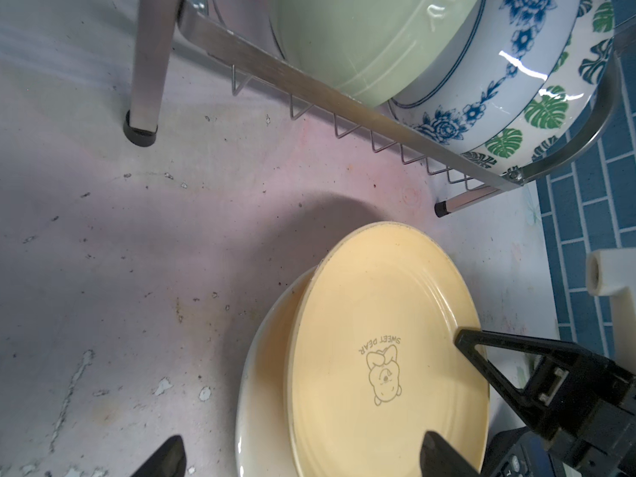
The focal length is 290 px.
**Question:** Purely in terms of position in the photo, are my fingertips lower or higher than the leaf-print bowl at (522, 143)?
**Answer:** lower

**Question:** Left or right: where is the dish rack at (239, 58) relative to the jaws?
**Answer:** left

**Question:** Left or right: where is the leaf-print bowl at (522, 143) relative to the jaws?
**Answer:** right

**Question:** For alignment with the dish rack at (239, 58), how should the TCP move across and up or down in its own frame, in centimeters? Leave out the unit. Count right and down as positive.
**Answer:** [-2.3, -10.9]

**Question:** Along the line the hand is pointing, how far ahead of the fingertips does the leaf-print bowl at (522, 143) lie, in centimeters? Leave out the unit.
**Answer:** 16.8

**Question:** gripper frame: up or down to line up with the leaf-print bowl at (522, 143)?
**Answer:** up

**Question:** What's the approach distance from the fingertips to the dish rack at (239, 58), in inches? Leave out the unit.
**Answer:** 3.0

